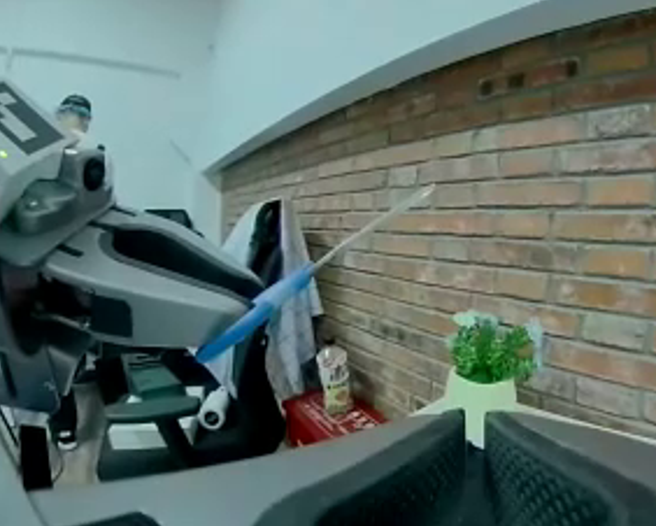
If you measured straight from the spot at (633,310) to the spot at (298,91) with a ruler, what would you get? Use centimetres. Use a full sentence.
Measured point to point, the spot at (633,310) and the spot at (298,91) are 113.4 centimetres apart.

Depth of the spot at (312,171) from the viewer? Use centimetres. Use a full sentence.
From the viewpoint of this photo, the spot at (312,171) is 136.2 centimetres away.

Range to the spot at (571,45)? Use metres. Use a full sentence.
The camera is separated from the spot at (571,45) by 0.461 metres.

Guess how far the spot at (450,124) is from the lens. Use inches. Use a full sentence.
Along the camera's viewing axis, the spot at (450,124) is 29.2 inches out.

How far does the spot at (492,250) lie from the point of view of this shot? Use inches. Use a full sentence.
Relative to the camera, the spot at (492,250) sits at a depth of 25.7 inches.

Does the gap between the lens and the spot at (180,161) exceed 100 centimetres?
yep

